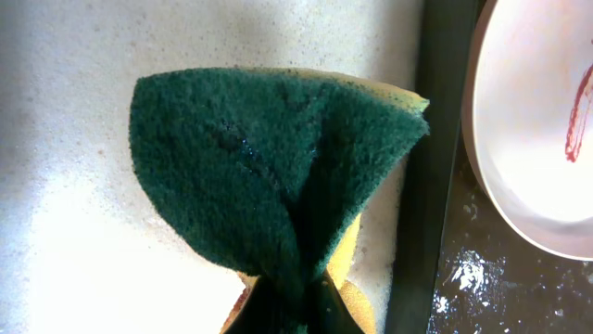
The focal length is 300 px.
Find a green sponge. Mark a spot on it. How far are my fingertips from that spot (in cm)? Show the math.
Where the fingertips would meet: at (294, 274), depth ≈ 9.5 cm
Green sponge: at (269, 148), depth ≈ 7.3 cm
Ahead = object depth - fingertip depth = 7.3 - 9.5 = -2.2 cm
Right of the fingertips ≈ -0.6 cm
Down from the fingertips ≈ -3.8 cm
Total distance = √(ahead² + right² + down²) = √((-2.2)² + (-0.6)² + (-3.8)²) = 4.4 cm
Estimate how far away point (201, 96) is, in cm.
6.9
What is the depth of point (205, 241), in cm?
7.6
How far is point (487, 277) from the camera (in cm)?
17.3
